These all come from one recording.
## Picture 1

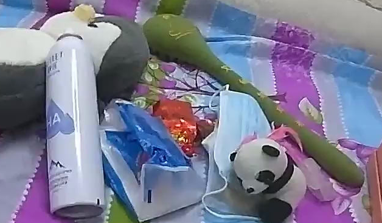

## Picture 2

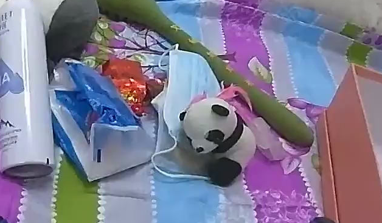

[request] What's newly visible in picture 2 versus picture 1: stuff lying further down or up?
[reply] down
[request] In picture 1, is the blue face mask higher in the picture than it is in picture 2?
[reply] no
